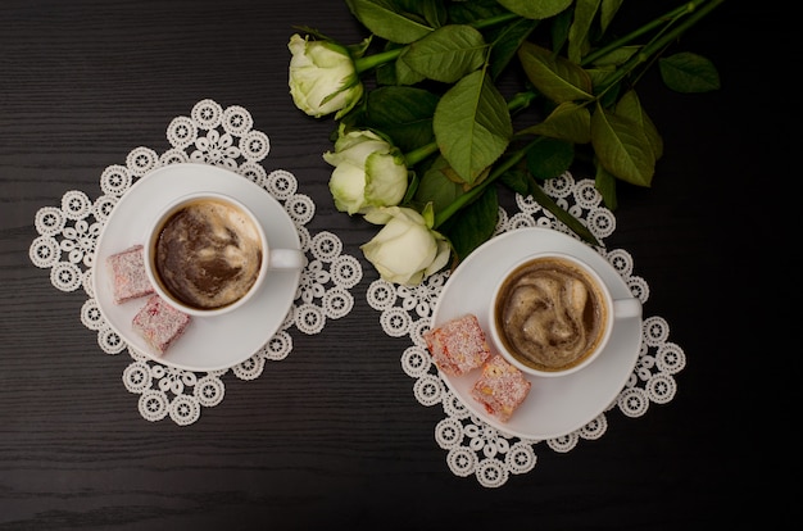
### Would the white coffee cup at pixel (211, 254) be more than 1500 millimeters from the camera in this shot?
nope

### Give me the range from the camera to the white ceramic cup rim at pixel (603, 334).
It's roughly 778 millimeters from the lens.

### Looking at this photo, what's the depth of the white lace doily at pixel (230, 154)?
It's 844 millimeters away.

